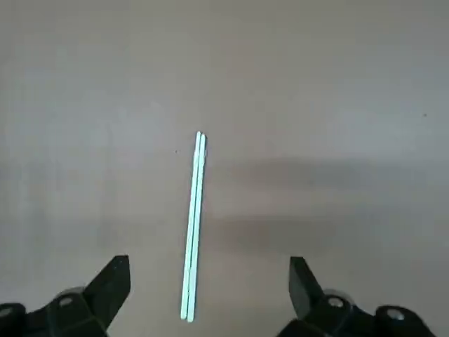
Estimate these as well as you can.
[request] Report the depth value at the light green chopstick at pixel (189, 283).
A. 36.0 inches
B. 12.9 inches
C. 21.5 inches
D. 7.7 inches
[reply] B
